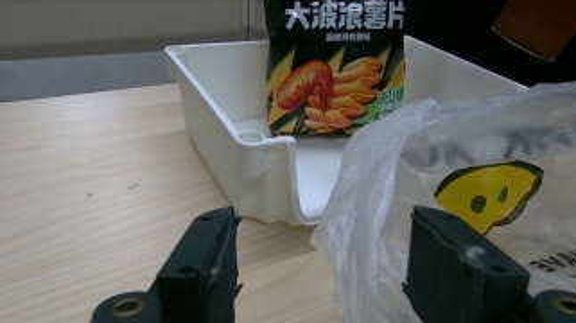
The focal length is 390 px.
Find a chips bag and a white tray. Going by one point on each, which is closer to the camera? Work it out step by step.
Chips bag: pixel (336, 69), depth ≈ 35.4 cm
White tray: pixel (275, 173), depth ≈ 25.6 cm
Compare the depths: 25.6 < 35.4
Closer: white tray
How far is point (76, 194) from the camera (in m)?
0.306
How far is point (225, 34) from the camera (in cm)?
162.6
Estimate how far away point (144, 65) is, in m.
2.252
